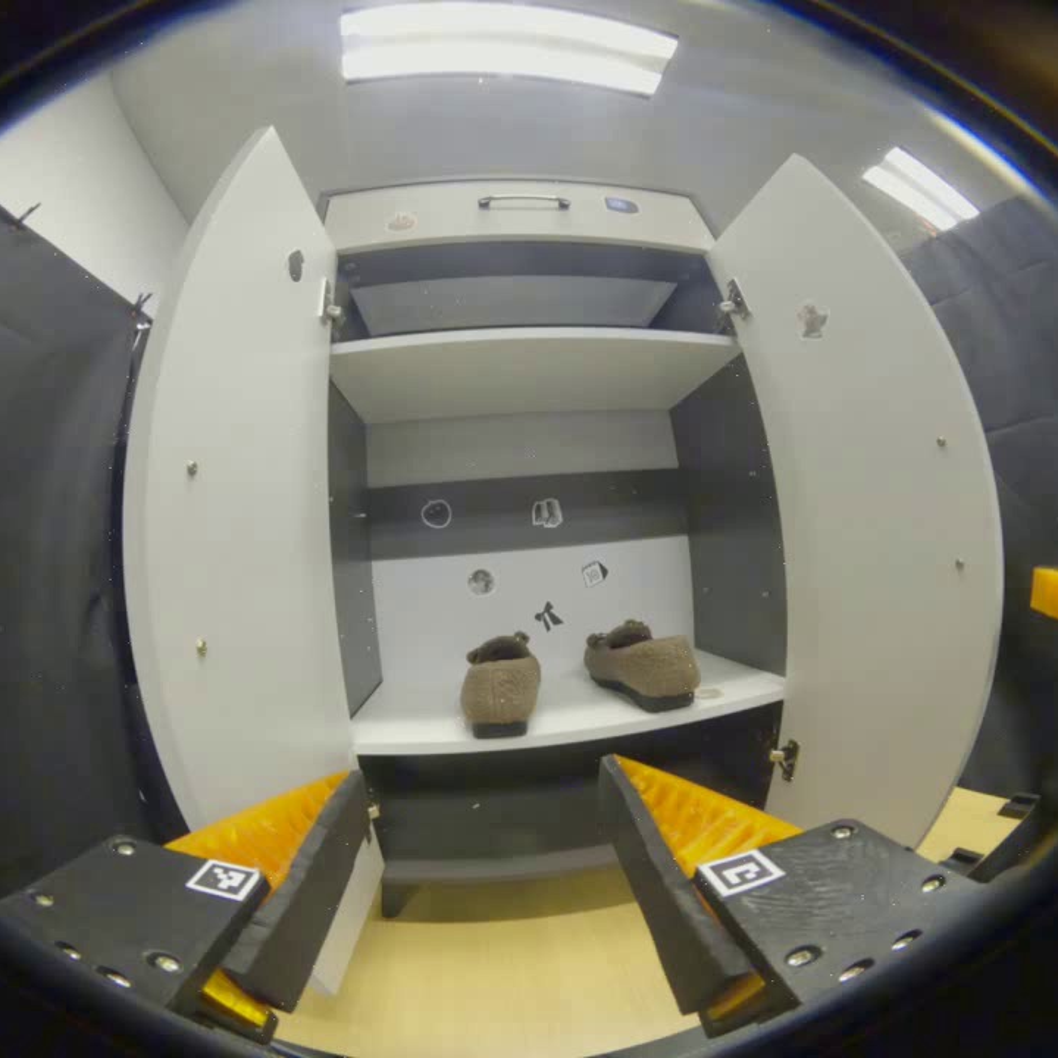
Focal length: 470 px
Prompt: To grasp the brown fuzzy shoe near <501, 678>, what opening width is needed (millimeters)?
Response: I'd put it at 74 millimeters.

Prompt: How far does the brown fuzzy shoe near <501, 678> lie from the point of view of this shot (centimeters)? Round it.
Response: Approximately 43 centimeters.

